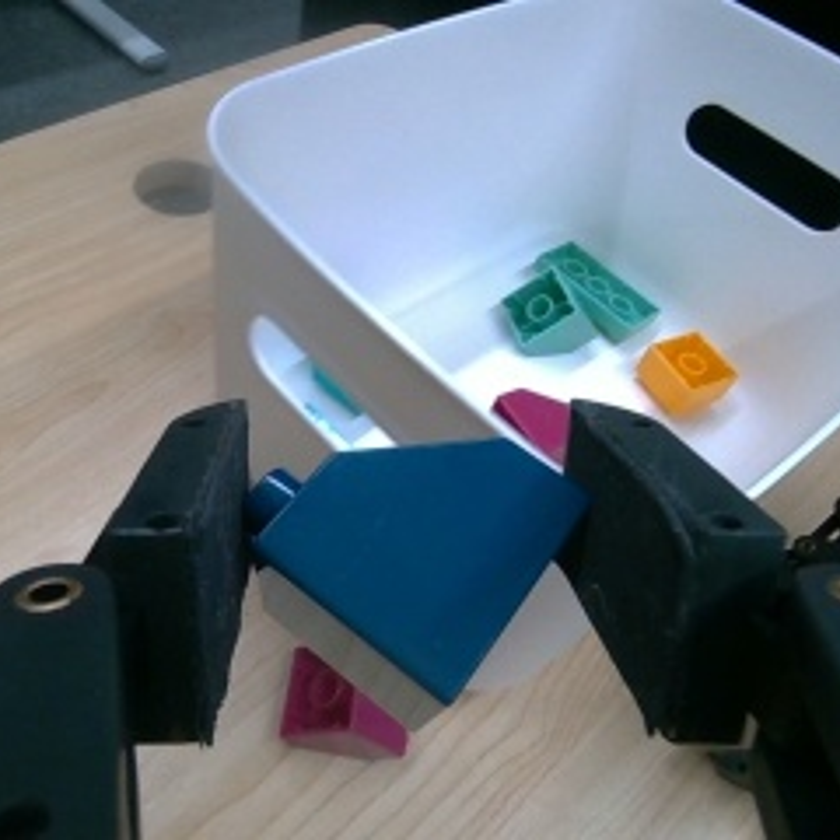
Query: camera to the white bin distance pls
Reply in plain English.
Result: The scene depth at the white bin is 33.1 centimetres.
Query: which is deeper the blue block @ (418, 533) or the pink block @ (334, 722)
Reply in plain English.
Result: Between the blue block @ (418, 533) and the pink block @ (334, 722), the one lying at greater depth is the pink block.
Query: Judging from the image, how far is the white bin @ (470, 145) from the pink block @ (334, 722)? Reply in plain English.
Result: A straight line from the white bin @ (470, 145) to the pink block @ (334, 722) would be 24.2 centimetres long.
